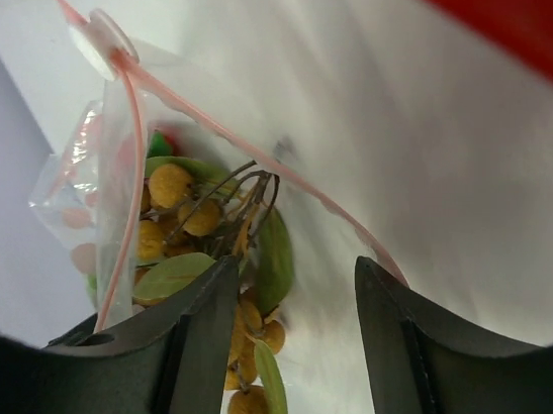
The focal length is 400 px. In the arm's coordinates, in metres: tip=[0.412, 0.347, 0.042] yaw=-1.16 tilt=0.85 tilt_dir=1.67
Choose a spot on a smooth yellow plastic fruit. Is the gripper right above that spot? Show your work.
Smooth yellow plastic fruit: pixel (248, 413)
Going straight down, the gripper lands at: (345, 232)
Error right in the picture ≈ -0.004 m
Error up in the picture ≈ -0.079 m
Picture right, in the arm's axes = (cos(yaw), sin(yaw)) = (cos(-1.16), sin(-1.16)) = (0.399, -0.917)
Picture up, in the arm's axes = (-sin(yaw), cos(yaw)) = (0.917, 0.399)
Move = error right · picture right + error up · picture up = -0.004 · (0.399, -0.917) + (-0.079) · (0.917, 0.399) = (-0.074, -0.028) m
New position = tip + move = (0.412, 0.347) + (-0.074, -0.028) = (0.338, 0.319) m
Length of the move = √((-0.074)² + (-0.028)²) = 0.079 m
Lined up (within 0.02 m)? 0.079 ≥ 0.02, so no
